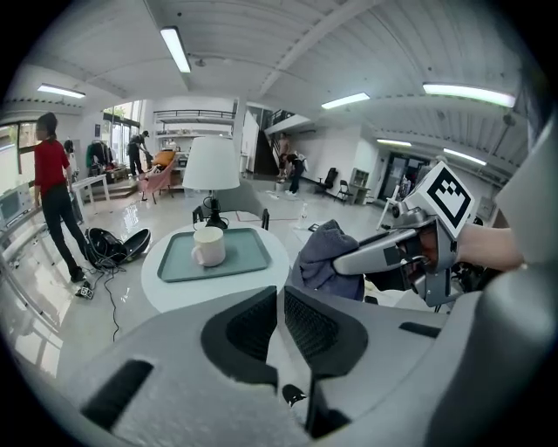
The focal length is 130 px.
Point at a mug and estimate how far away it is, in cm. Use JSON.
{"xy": [208, 246], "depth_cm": 33.0}
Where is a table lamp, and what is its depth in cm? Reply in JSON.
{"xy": [211, 175], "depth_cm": 37.8}
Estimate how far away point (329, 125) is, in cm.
407.6
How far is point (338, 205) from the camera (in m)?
3.809
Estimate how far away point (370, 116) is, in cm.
257.6
